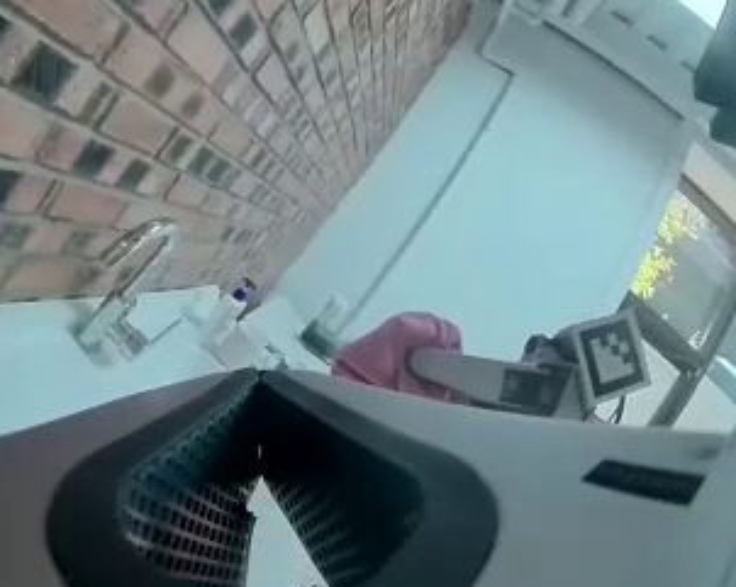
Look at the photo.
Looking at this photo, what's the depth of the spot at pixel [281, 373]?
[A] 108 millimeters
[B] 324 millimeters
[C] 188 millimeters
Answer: A
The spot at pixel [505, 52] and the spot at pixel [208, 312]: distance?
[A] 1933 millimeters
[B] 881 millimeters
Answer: A
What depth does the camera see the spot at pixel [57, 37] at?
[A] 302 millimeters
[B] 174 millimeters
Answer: B
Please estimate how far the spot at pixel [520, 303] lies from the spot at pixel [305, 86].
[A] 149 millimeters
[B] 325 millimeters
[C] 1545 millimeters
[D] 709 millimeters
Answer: C
